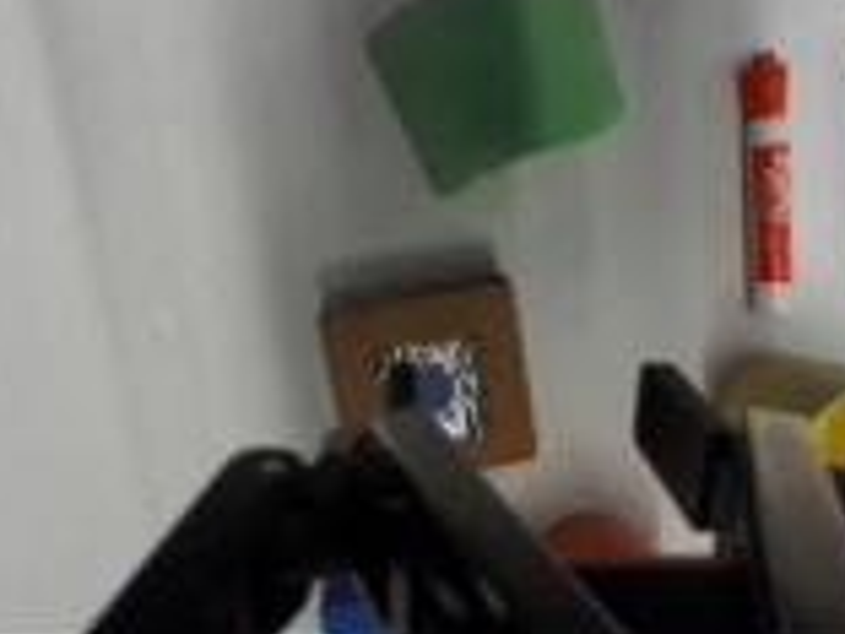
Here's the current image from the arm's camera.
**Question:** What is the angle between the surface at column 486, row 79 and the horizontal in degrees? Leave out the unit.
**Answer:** 24

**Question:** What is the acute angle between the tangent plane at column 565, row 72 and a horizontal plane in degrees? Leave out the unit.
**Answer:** 15

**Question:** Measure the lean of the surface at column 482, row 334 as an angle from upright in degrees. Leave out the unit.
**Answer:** 87

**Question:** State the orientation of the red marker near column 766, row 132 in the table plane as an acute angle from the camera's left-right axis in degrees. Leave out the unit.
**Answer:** 85

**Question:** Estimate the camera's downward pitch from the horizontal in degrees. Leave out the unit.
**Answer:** 78

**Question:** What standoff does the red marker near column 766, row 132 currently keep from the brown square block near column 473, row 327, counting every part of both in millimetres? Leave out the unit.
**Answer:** 125

